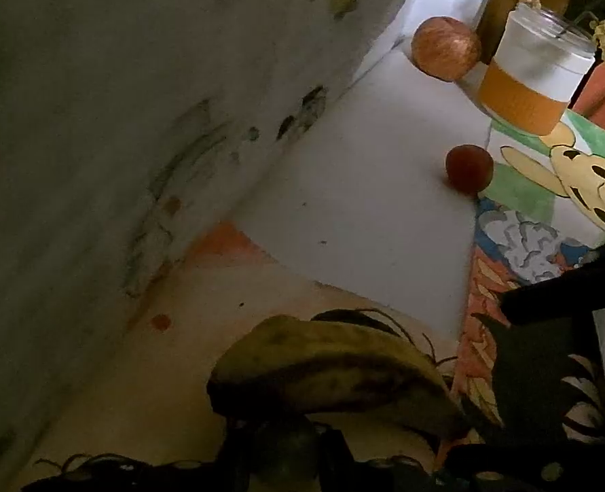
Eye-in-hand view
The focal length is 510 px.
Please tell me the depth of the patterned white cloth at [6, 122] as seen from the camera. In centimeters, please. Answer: It's roughly 6 centimeters from the lens.
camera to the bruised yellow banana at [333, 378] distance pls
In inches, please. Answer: 6 inches.
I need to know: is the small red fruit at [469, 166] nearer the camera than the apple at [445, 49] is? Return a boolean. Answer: True
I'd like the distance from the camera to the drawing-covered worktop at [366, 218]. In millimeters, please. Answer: 273 millimeters, roughly.
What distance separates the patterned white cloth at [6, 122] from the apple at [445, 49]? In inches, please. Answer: Close to 17 inches.
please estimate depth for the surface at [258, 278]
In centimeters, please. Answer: 22 centimeters from the camera.
